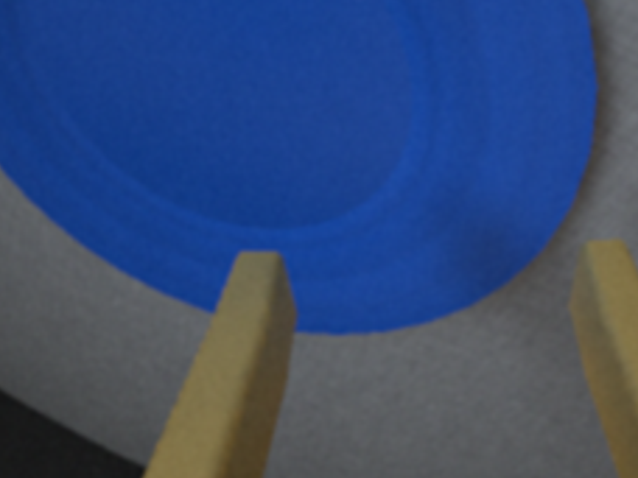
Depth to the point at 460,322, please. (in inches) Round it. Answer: 12 in.
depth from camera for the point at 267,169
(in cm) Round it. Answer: 25 cm.
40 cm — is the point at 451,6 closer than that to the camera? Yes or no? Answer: Yes.
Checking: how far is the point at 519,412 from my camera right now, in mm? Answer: 343 mm.
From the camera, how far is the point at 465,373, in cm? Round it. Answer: 33 cm.
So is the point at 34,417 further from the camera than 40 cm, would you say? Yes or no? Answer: Yes.
